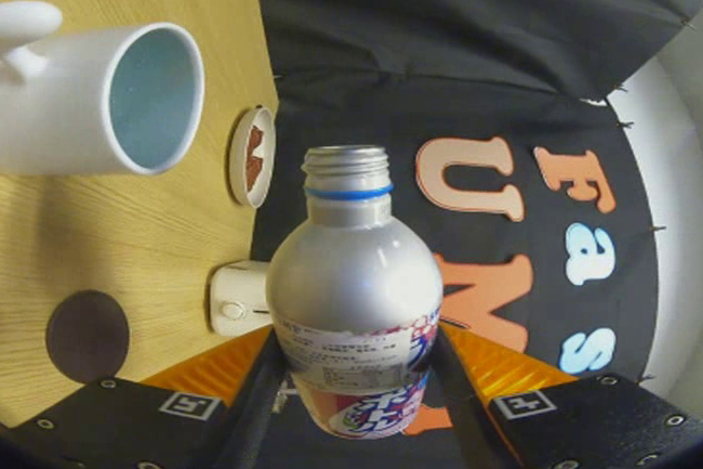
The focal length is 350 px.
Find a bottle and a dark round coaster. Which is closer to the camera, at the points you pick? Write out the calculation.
Bottle: at (356, 288), depth ≈ 10.2 cm
Dark round coaster: at (87, 328), depth ≈ 17.7 cm
Compare the depths: 10.2 < 17.7
Answer: bottle
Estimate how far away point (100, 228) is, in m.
0.203
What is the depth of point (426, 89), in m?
0.954
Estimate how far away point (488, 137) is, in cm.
94.6
